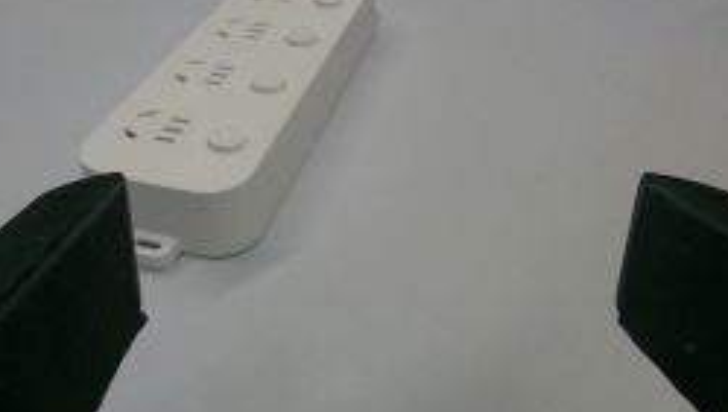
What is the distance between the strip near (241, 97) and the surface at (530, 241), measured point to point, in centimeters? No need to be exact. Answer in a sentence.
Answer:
The vector from the strip near (241, 97) to the surface at (530, 241) has a length of 13 cm.
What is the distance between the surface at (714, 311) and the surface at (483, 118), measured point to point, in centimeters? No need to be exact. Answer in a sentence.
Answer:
The vector from the surface at (714, 311) to the surface at (483, 118) has a length of 23 cm.
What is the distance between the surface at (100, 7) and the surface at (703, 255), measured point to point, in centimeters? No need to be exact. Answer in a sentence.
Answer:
The vector from the surface at (100, 7) to the surface at (703, 255) has a length of 39 cm.
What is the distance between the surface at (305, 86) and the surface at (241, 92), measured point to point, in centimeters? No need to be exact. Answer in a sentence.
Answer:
The vector from the surface at (305, 86) to the surface at (241, 92) has a length of 3 cm.
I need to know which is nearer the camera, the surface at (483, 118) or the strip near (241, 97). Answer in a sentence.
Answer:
Between the surface at (483, 118) and the strip near (241, 97), the one more in the foreground is the strip near (241, 97).
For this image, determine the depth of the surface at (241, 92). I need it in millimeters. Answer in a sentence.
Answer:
The distance between the lens and the surface at (241, 92) is 261 mm.
